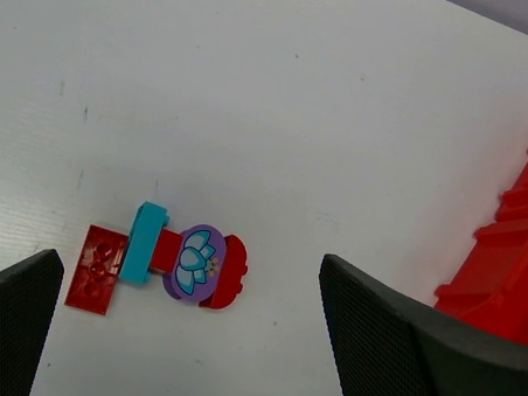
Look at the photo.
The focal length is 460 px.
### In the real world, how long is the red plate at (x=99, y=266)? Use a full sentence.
The longest measurement of the red plate at (x=99, y=266) is around 6.3 cm.

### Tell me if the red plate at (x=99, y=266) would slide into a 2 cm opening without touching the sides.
No

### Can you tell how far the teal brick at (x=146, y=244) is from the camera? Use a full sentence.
The teal brick at (x=146, y=244) appears at a camera distance of 35.6 cm.

